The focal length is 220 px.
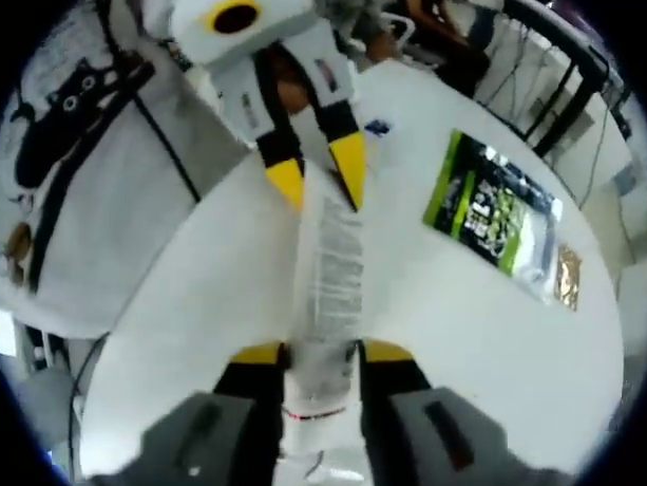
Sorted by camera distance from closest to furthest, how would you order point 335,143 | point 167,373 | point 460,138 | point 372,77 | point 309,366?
point 309,366
point 335,143
point 167,373
point 460,138
point 372,77

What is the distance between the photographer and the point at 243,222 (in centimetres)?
16.9

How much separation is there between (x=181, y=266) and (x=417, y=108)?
0.277m

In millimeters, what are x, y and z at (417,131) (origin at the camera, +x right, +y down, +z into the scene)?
(89, -105, 176)

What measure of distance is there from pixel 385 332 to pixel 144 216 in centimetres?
22.2

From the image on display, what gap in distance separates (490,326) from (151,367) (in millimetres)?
307

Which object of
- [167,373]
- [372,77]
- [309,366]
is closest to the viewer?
[309,366]

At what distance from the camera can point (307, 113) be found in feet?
0.636

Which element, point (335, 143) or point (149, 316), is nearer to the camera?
point (335, 143)

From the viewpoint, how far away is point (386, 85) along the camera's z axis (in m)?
0.198

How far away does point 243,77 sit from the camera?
107 millimetres

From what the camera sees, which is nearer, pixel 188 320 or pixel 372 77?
pixel 188 320

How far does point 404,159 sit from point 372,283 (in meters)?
0.108

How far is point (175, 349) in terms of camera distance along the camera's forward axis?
0.146 metres

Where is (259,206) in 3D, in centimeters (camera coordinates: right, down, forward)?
(-5.2, -2.9, 17.1)

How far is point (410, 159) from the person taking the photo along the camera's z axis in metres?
0.169

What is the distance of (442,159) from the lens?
16.6cm

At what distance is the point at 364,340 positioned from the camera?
0.345 ft

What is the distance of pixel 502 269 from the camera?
0.443 ft

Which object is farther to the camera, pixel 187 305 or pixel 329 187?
pixel 187 305

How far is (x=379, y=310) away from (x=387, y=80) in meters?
0.247

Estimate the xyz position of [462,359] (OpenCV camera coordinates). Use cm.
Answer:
(10.4, 8.7, 12.4)

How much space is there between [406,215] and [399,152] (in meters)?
0.059
